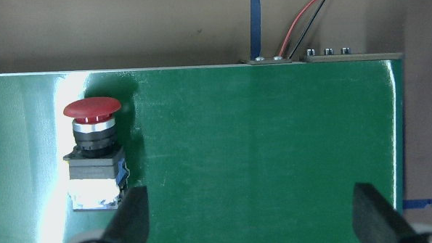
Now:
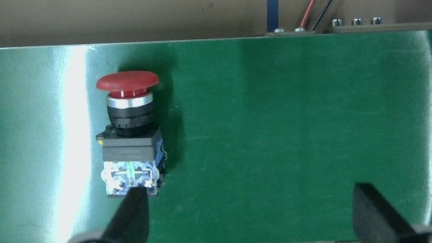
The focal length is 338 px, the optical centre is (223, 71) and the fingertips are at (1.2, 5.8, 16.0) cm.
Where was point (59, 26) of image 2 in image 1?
[57, 50]
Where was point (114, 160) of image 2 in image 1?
[79, 178]
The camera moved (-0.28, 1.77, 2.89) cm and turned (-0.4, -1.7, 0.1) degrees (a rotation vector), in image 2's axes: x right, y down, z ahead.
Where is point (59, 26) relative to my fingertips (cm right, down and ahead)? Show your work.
In image 1: (57, 50)
Lens distortion: small
With the camera's turn undone = (57, 50) rotated by (0.4, 1.7, -0.1) degrees = (69, 48)
Disparity in y = 48 - 26 = 22 px
Pixels from centre = 48 - 71 = -23 px
Depth = (focal length * move down - pixels from centre * move ahead) / disparity = (338 * 1.77 - (-23) * 2.89) / 22 = (598.26 - (-66.47)) / 22 = 664.73 / 22 = 30.2 cm
Right of the camera = (x - centre x) * depth / focal length = (59 - 223) * 30.2 / 338 = -14.7 cm
Down from the camera = (y - centre y) * depth / focal length = (26 - 71) * 30.2 / 338 = -4.0 cm
From the fingertips = (right, down, depth) - fingertips = (-14.7, -4.0, 30.2) - (1.2, 5.8, 16.0) = (-15.9, -9.8, 14.2) cm
If I closed now, would that point be between the fingertips? no
